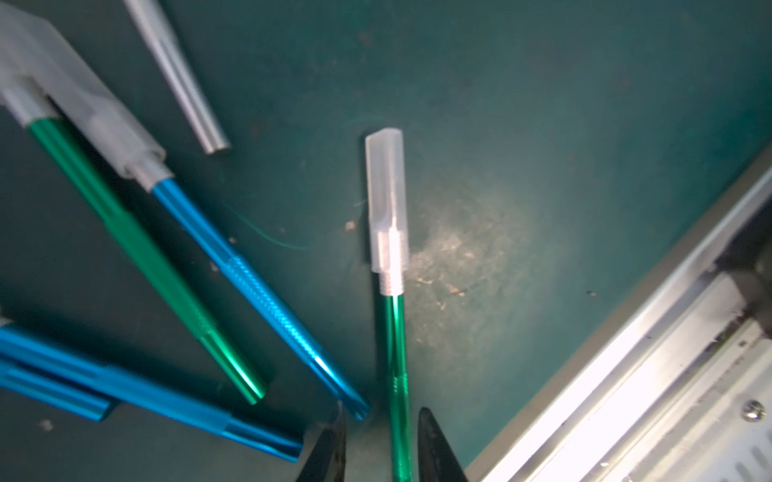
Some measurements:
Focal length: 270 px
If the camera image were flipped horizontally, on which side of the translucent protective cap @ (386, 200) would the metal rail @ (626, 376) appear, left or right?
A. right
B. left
B
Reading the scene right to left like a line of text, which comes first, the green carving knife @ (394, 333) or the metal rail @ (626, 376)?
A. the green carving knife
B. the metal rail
B
